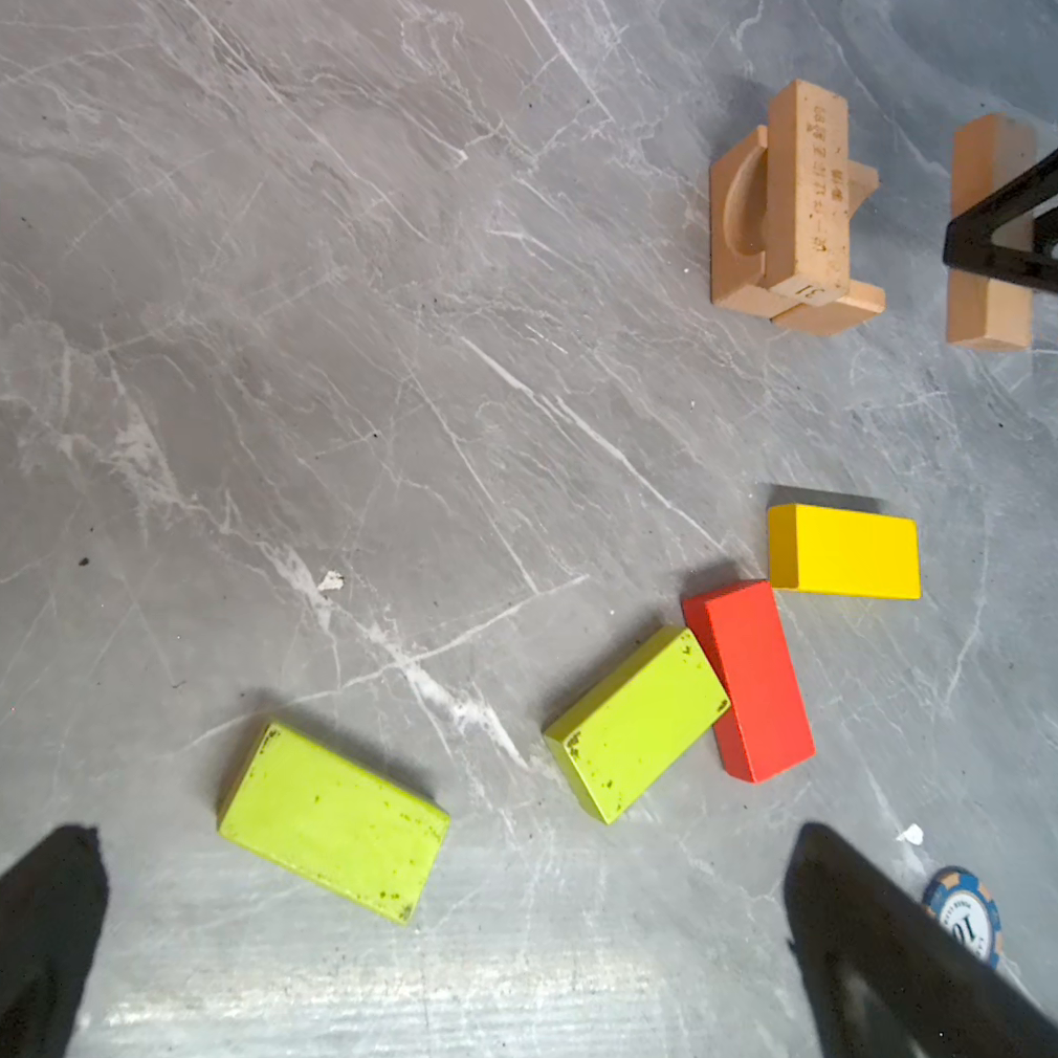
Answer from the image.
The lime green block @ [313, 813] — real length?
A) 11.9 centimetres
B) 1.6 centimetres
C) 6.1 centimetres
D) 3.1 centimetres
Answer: C)
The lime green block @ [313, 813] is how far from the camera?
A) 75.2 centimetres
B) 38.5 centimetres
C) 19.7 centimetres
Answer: C)
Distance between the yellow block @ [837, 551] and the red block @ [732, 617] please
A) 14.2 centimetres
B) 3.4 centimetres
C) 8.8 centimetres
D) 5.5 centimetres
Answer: D)
